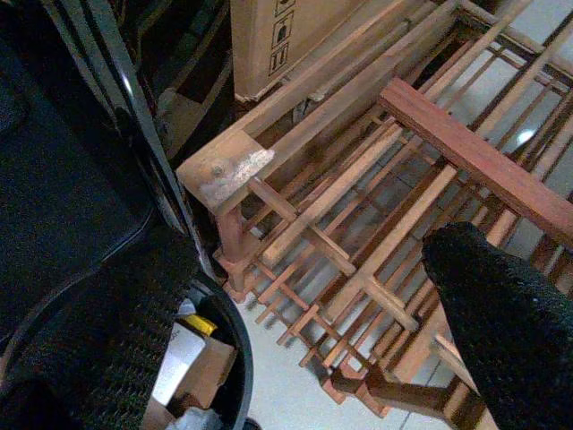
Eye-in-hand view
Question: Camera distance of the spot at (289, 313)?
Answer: 67 centimeters.

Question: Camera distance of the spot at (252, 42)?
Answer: 26 centimeters.

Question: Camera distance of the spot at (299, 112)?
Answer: 32 centimeters.

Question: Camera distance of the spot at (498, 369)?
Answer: 7 centimeters.

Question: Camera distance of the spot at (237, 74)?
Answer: 29 centimeters.

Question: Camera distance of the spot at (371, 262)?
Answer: 24 centimeters.

